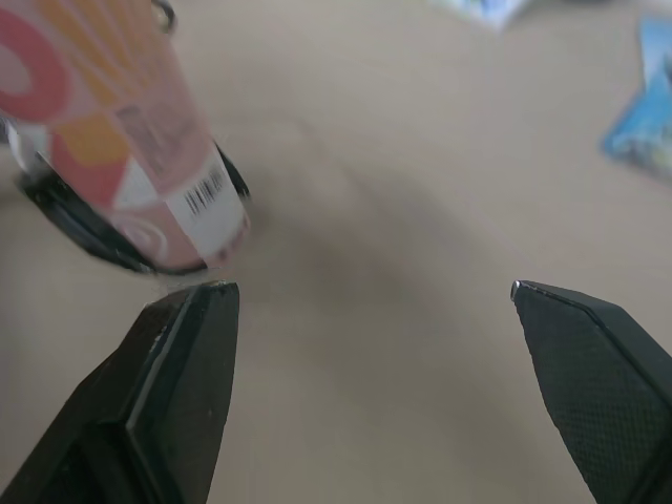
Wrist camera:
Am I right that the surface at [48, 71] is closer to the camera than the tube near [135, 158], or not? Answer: Yes
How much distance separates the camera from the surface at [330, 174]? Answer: 26 cm
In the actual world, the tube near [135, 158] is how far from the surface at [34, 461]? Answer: 12 cm
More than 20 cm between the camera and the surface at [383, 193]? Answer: Yes
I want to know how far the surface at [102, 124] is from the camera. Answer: 13 cm
